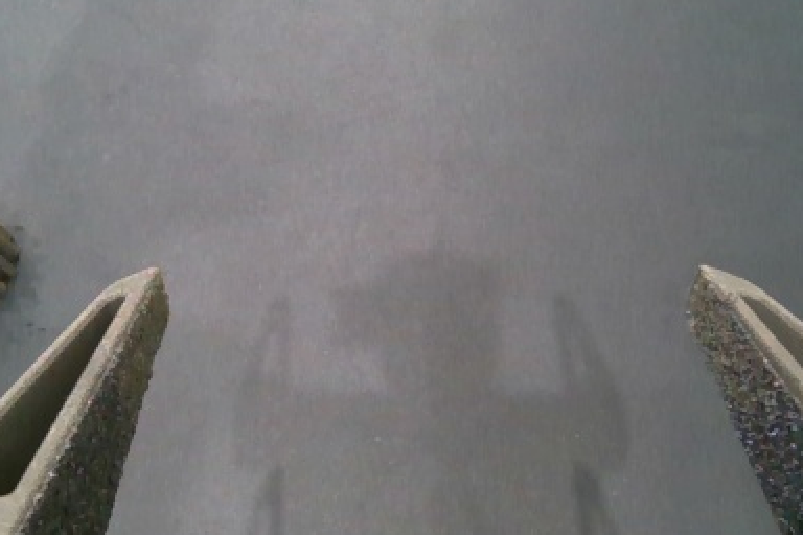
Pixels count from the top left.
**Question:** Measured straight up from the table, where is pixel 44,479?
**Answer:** 14.8 cm

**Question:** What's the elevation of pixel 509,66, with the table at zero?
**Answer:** 0.0 cm

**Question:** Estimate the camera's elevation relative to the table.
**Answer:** 22.5 cm

